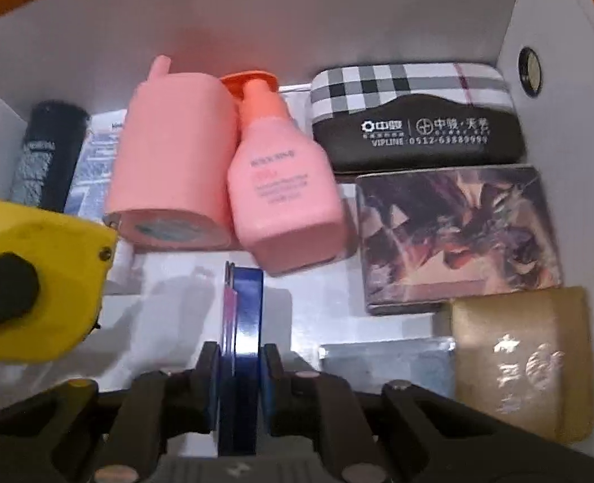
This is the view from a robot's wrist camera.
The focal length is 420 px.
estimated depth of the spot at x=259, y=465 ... 0.058 metres
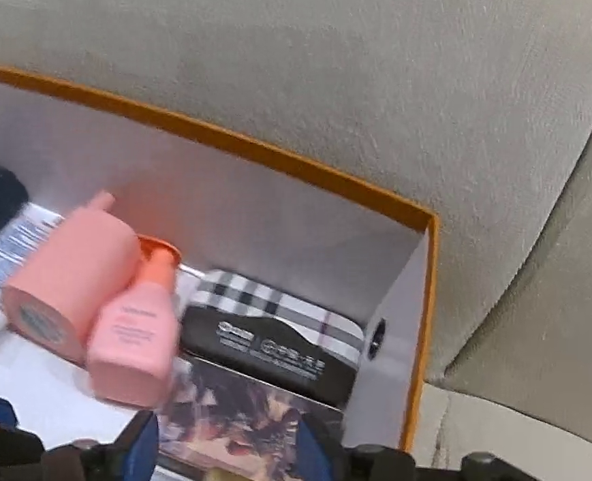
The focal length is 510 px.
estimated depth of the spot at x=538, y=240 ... 0.270 metres
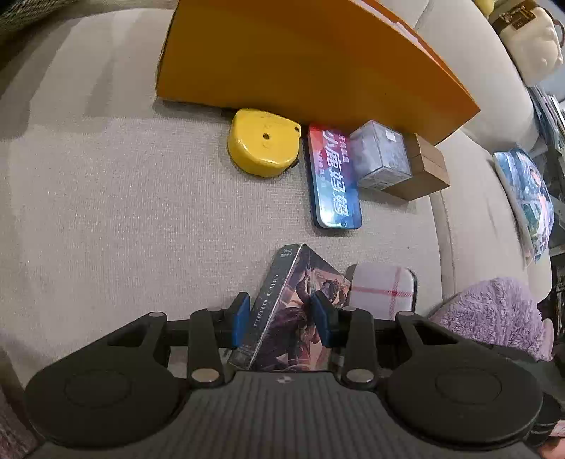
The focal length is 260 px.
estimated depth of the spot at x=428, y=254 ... 0.281 metres
